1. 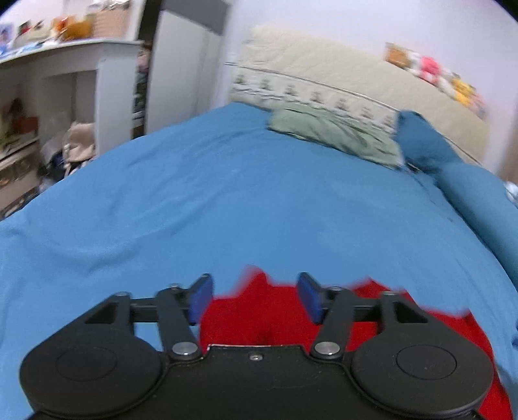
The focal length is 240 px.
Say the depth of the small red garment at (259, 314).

0.240 metres

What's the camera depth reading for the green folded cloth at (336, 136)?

0.946 metres

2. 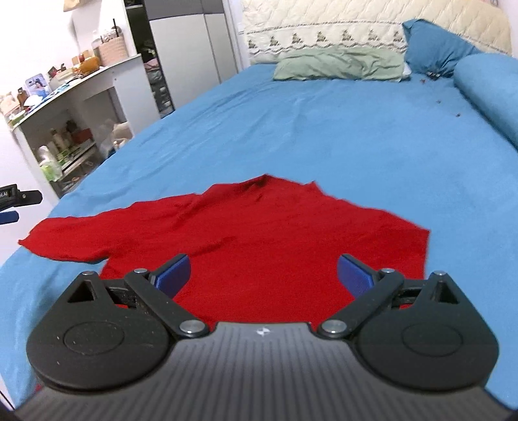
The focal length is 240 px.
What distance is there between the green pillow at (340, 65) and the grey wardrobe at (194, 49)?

0.878 metres

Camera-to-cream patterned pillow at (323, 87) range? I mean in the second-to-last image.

1.188 metres

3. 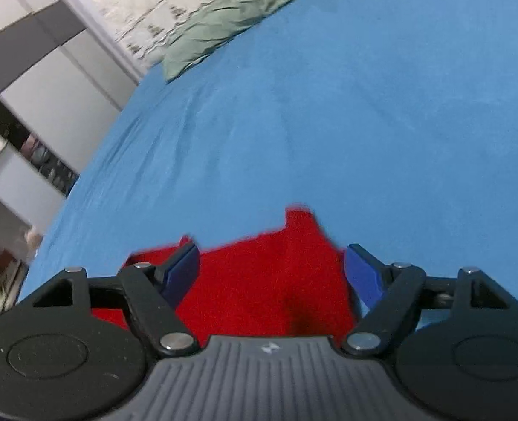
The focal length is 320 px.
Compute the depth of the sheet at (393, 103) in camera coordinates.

0.269 metres

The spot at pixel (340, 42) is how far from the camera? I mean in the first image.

1.076 metres

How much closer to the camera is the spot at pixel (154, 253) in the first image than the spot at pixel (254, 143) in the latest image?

0.101 metres

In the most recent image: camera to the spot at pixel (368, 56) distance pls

0.350 metres

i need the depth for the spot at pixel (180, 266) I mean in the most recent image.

0.114 metres

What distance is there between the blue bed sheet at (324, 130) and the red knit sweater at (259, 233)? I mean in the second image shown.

0.365 metres

